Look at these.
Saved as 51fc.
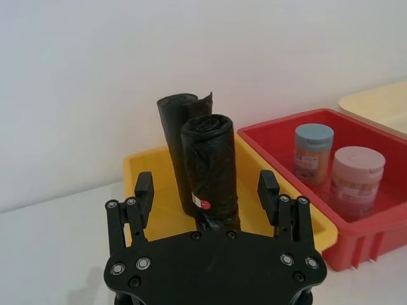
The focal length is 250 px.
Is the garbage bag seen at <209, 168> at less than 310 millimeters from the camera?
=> yep
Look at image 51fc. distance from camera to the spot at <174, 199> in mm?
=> roughly 387 millimeters
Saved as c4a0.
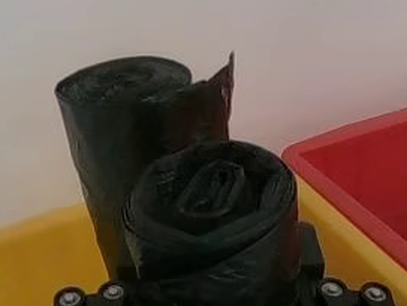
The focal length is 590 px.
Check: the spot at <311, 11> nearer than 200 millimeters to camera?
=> nope
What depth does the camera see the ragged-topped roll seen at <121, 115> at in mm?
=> roughly 192 millimeters
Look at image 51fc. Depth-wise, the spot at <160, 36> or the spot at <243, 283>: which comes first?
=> the spot at <243, 283>
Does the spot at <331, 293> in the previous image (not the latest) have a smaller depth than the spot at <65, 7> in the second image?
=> yep
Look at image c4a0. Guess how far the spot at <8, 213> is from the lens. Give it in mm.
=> roughly 369 millimeters
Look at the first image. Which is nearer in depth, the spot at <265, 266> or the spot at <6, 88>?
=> the spot at <265, 266>
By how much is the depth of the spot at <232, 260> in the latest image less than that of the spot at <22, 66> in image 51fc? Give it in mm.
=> 208 millimeters
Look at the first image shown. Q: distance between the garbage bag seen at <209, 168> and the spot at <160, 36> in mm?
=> roughly 269 millimeters
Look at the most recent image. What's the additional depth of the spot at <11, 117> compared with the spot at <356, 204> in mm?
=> roughly 60 millimeters
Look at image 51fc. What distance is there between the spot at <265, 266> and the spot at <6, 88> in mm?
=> roughly 422 millimeters
